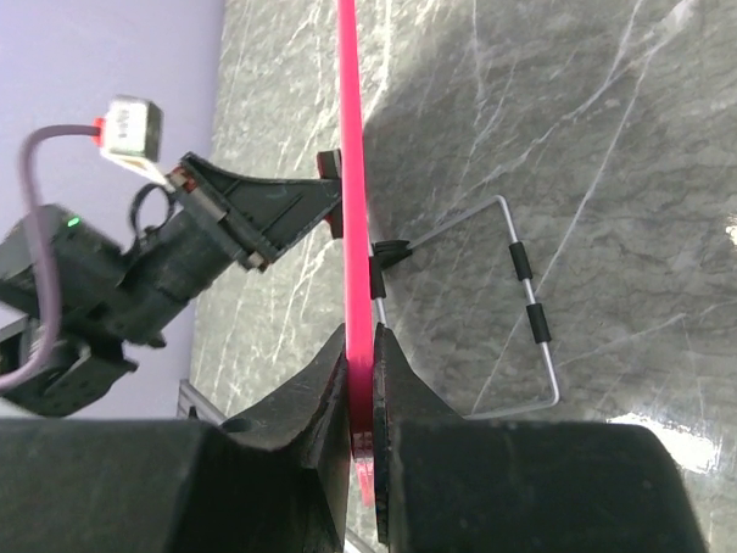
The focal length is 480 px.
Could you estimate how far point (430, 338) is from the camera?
0.399m

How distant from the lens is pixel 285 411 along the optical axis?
8.2 cm

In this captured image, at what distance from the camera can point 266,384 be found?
2.062 ft

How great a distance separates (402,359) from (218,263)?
28.2 centimetres

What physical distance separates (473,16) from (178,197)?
0.270m

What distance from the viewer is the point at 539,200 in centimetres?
32.6

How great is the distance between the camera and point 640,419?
26.6 centimetres

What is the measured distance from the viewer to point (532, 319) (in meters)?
0.320

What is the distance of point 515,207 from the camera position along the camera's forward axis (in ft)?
1.116

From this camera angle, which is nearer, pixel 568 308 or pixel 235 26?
pixel 568 308

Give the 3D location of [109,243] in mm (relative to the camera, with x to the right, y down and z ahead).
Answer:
(-180, -23, 335)

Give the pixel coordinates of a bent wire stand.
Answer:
[539, 323]

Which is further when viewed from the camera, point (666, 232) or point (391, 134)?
point (391, 134)

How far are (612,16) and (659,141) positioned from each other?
0.090 meters

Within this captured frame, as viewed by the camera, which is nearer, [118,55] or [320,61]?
[320,61]

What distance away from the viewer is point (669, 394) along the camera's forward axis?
0.255 meters

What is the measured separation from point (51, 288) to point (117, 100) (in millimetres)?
137

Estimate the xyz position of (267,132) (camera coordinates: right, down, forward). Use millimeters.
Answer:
(-139, -199, 662)
